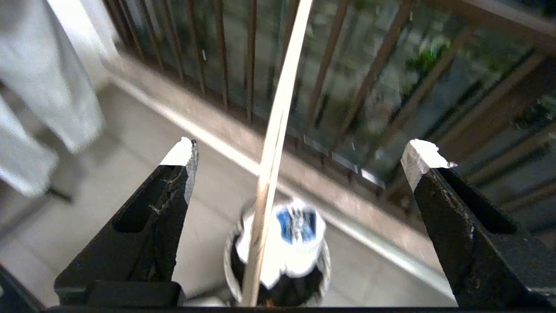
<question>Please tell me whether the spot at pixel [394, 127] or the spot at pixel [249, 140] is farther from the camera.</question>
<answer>the spot at pixel [249, 140]</answer>
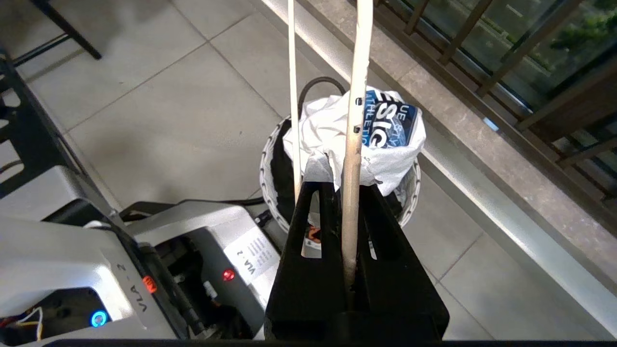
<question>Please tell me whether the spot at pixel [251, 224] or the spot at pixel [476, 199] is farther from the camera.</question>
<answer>the spot at pixel [476, 199]</answer>
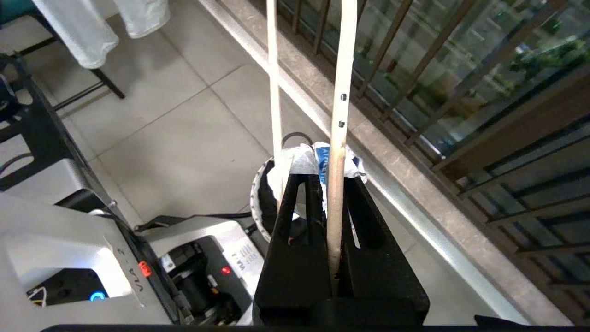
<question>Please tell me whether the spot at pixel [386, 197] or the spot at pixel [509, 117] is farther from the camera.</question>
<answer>the spot at pixel [386, 197]</answer>
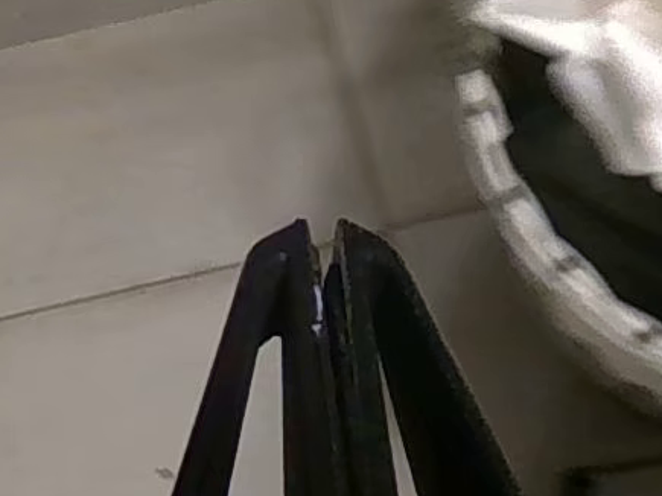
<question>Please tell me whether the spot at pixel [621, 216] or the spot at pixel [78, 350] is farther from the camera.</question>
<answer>the spot at pixel [78, 350]</answer>
